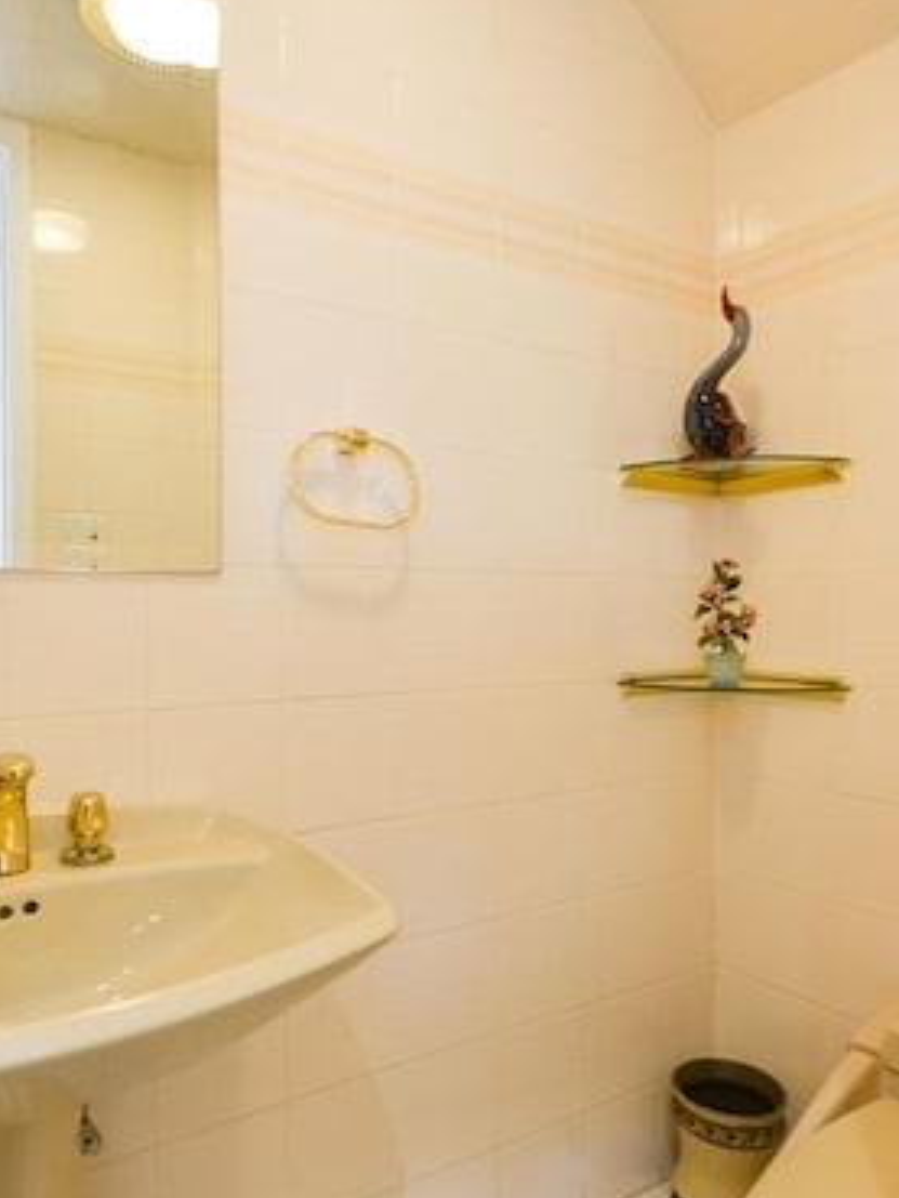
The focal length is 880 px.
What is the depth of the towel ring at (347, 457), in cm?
128.2
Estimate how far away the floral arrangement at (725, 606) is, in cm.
165.1
